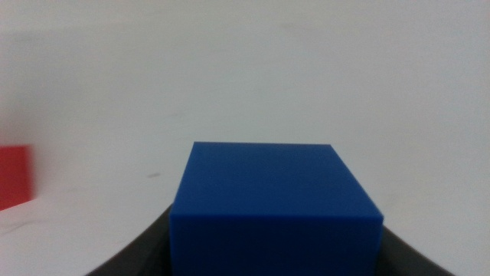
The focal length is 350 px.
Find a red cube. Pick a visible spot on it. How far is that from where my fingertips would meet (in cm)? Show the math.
Where the fingertips would meet: pixel (264, 229), depth ~ 11.9 cm
Red cube: pixel (15, 178), depth ~ 28.7 cm
Forward = object depth - fingertip depth = 28.7 - 11.9 = 16.8 cm
Right of the fingertips ~ -19.6 cm
Down from the fingertips ~ 0.2 cm
Straight-line distance = sqrt(forward**2 + right**2 + down**2) = sqrt(16.8**2 + (-19.6)**2 + 0.2**2) = 25.8 cm
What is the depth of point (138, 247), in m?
0.086
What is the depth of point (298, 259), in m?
0.099
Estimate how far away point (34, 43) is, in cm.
31.2
